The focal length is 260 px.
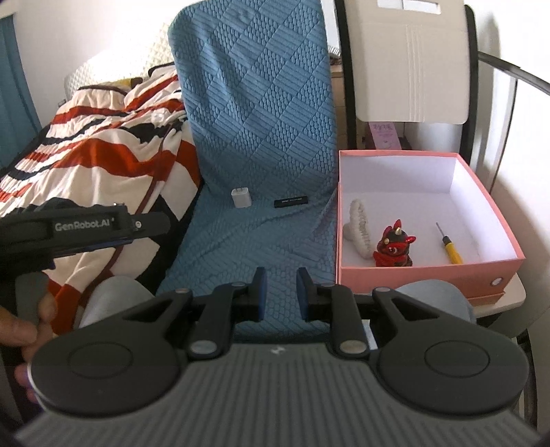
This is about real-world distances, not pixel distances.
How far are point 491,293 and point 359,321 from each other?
41.3cm

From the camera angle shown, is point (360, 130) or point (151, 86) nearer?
point (360, 130)

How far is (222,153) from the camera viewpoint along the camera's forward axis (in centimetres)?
62.4

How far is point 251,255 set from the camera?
1.737 feet

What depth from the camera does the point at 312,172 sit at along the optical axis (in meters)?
0.617

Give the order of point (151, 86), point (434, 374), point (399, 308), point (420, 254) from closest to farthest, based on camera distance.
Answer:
point (434, 374), point (399, 308), point (420, 254), point (151, 86)

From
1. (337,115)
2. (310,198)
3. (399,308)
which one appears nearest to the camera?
(399,308)

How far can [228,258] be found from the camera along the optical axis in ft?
1.760

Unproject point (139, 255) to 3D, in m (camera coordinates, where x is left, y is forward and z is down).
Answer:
(0.269, 0.442, 0.079)

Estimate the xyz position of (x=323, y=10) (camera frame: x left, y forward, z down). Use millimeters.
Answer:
(-96, 410, -436)

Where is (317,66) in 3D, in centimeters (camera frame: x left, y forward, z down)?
(-8.0, 46.0, -30.5)

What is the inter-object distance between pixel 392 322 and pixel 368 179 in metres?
0.568

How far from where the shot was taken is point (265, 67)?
0.487 meters

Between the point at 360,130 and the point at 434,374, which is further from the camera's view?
the point at 360,130

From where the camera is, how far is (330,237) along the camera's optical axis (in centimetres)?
52.9

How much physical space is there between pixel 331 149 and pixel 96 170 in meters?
0.561

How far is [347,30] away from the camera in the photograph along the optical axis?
0.399 meters

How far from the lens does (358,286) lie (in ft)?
1.081

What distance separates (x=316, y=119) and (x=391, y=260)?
0.336 meters

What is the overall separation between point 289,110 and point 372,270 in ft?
1.284

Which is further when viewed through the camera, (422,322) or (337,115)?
(337,115)

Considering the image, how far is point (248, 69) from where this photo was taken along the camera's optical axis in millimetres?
497

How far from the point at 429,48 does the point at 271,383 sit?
60.4 cm
